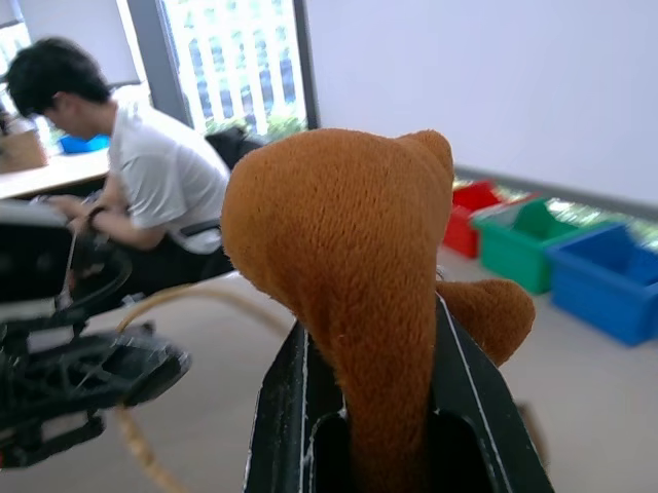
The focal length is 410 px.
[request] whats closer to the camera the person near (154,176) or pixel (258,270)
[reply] pixel (258,270)
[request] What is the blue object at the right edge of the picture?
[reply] A plastic bin
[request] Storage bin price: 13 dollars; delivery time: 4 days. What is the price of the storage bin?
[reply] 13 dollars
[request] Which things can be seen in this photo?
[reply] A fuzzy brown-orange soft item, black gripper fingers, a seated person, red, green and blue bins, a cable and windows.
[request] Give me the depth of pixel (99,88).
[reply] ~103.3 cm
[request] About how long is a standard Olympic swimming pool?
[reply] A standard Olympic swimming pool is 50 metres long.
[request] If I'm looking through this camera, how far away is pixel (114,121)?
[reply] ~107.0 cm
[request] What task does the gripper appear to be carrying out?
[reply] Holding a soft toy
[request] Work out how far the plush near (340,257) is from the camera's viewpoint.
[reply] ~6.1 cm
